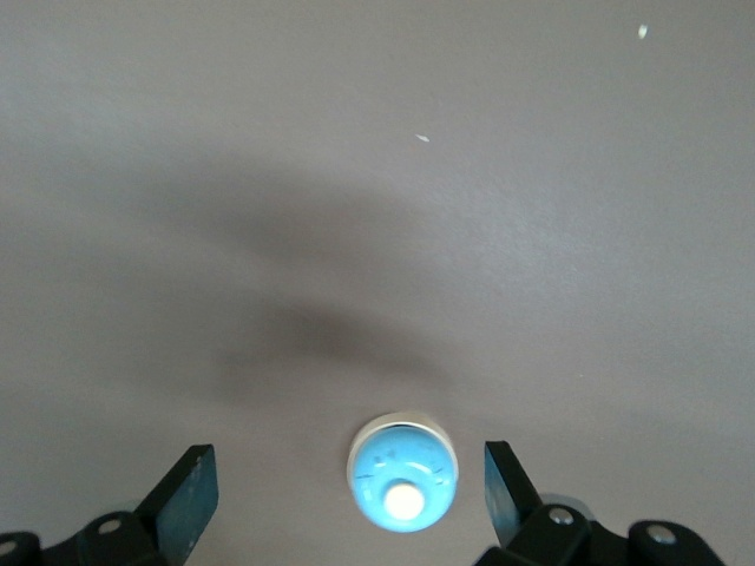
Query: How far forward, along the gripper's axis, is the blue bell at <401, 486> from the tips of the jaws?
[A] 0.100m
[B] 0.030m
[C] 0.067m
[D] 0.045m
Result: [C] 0.067m
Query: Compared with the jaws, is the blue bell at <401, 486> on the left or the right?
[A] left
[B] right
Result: [B] right
